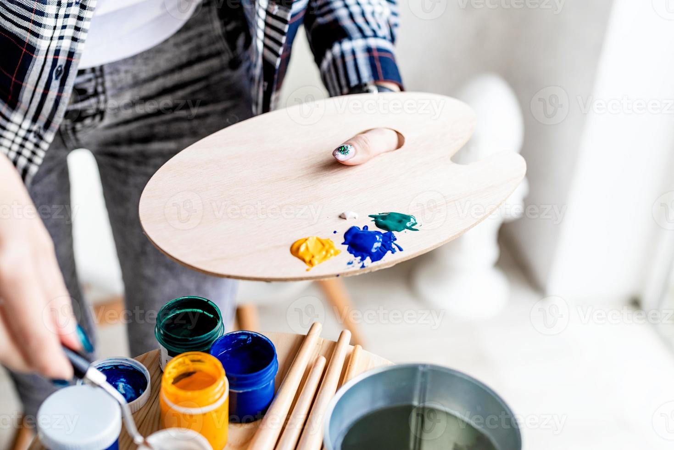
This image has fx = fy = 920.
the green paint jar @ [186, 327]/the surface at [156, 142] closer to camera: the green paint jar @ [186, 327]
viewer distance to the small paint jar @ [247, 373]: 68.2 cm
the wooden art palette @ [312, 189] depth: 69.6 cm
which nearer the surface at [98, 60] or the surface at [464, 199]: the surface at [464, 199]
